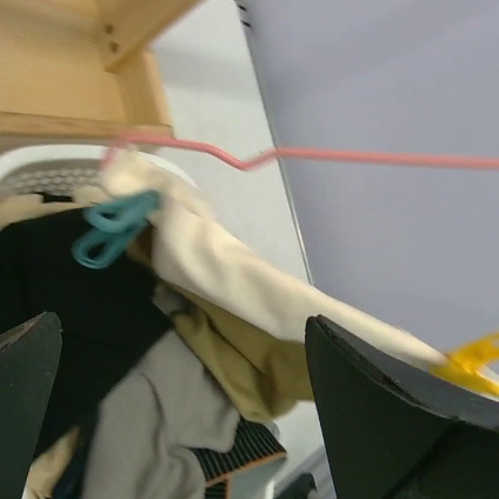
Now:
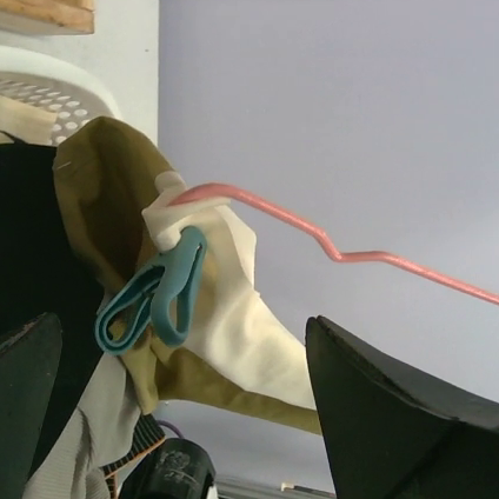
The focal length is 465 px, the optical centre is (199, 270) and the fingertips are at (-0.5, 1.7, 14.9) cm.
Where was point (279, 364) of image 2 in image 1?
[279, 297]
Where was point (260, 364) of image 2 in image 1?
[258, 294]
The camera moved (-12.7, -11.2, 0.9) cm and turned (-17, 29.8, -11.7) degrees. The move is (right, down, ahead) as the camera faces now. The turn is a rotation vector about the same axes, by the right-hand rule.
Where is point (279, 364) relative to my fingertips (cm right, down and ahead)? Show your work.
Same point in image 1: (279, 297)
Lens distortion: small
With the camera's turn undone = (279, 297) rotated by (17, -29.8, 11.7) degrees = (36, 143)
Shift in x = 36 - 279 = -243 px
Pixels from centre = 36 - 199 = -163 px
Depth = (focal length * move right - pixels from centre * move ahead) / shift = (465 * (-12.7) - (-163) * 0.9) / (-243) = (-5905.5 - (-146.7)) / (-243) = -5758.8 / (-243) = 23.7 cm
Right of the camera = (x - centre x) * depth / focal length = (279 - 199) * 23.7 / 465 = 4.1 cm
Down from the camera = (y - centre y) * depth / focal length = (364 - 270) * 23.7 / 465 = 4.8 cm
From the fingertips = (right, down, depth) - fingertips = (4.1, 4.8, 23.7) - (-0.5, 1.7, 14.9) = (4.6, 3.1, 8.8) cm
Is that point where the fingertips would close? no
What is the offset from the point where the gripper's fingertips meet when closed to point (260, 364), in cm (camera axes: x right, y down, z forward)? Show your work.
Same point in image 1: (258, 294)
Lens distortion: small
With the camera's turn undone = (258, 294) rotated by (17, -29.8, 11.7) degrees = (12, 133)
Shift in x = 12 - 260 = -248 px
Pixels from centre = 12 - 199 = -187 px
Depth = (focal length * move right - pixels from centre * move ahead) / shift = (465 * (-12.7) - (-187) * 0.9) / (-248) = (-5905.5 - (-168.3)) / (-248) = -5737.2 / (-248) = 23.1 cm
Right of the camera = (x - centre x) * depth / focal length = (260 - 199) * 23.1 / 465 = 3.0 cm
Down from the camera = (y - centre y) * depth / focal length = (364 - 270) * 23.1 / 465 = 4.7 cm
From the fingertips = (right, down, depth) - fingertips = (3.0, 4.7, 23.1) - (-0.5, 1.7, 14.9) = (3.5, 3.0, 8.2) cm
Is that point where the fingertips would close? no
